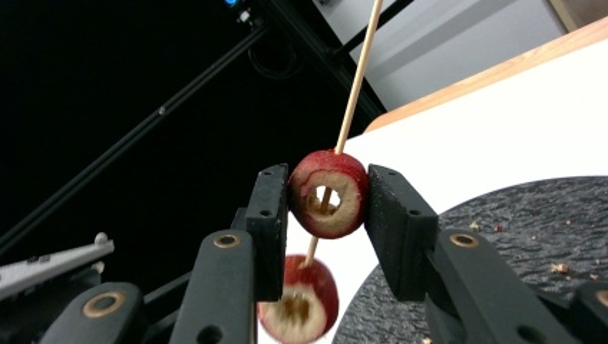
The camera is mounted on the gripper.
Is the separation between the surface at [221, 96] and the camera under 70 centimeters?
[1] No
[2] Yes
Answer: 1
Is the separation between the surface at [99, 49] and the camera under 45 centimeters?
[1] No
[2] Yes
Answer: 1
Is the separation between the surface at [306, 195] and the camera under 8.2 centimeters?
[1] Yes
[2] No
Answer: 2
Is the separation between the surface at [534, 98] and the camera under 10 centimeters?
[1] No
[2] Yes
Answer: 1
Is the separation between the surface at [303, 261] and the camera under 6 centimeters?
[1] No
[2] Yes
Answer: 1
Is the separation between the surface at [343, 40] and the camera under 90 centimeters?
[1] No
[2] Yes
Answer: 1
